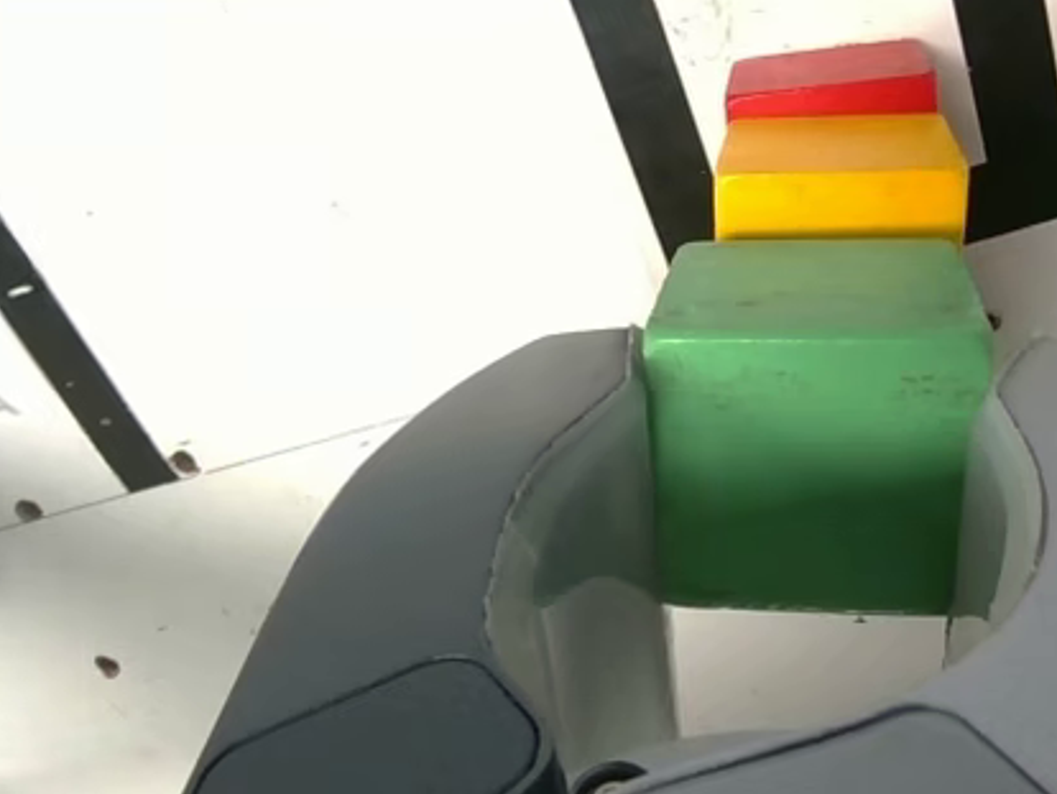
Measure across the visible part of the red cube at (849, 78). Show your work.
True size ~ 4.1 cm
Opposite edges: (727, 83), (936, 75)
Size in the image = sqrt((936 - 727)**2 + (83 - 75)**2) = 209 px
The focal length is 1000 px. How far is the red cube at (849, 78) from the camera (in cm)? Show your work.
Depth = focal length * true size / size in the image = 1000 * 4.1 / 209 = 19.6 cm
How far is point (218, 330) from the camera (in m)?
0.279
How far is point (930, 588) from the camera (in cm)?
11.6
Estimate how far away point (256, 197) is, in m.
0.258
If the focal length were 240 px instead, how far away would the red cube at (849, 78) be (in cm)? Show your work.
Depth = focal length * true size / size in the image = 240 * 4.1 / 209 = 4.7 cm
